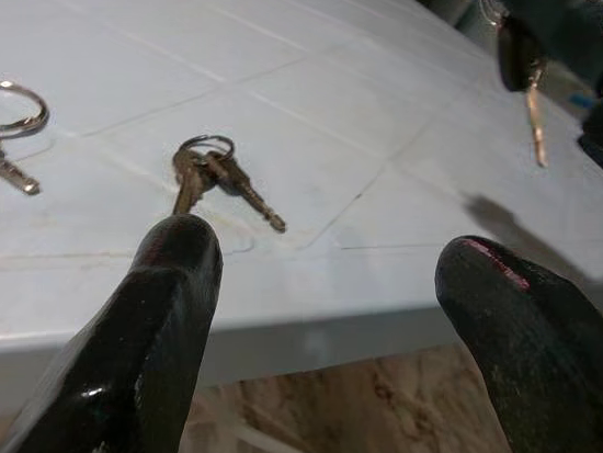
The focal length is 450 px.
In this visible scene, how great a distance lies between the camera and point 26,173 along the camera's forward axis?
17.6 centimetres

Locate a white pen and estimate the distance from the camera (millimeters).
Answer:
[286, 452], 806 millimeters

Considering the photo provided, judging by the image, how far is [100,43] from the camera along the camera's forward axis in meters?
0.271

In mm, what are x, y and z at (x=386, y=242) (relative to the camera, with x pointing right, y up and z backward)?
(41, -8, -212)

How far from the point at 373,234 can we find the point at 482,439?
999mm

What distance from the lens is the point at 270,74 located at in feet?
1.024

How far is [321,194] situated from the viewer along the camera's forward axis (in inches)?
8.85

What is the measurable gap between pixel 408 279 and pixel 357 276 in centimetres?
2.5

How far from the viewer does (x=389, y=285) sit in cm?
19.2

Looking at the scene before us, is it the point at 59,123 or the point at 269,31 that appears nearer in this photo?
the point at 59,123

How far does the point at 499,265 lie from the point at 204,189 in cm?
14.4

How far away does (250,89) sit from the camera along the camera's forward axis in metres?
0.286

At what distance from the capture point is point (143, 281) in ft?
0.235

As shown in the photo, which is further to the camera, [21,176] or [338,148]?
[338,148]

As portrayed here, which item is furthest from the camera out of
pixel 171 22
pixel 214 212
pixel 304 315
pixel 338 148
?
pixel 171 22

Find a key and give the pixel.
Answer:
[534,115]

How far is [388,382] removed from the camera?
1029 mm

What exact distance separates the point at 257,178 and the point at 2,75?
13.4 centimetres

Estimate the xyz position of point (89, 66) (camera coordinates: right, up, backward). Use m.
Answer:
(-0.118, 0.089, -0.248)
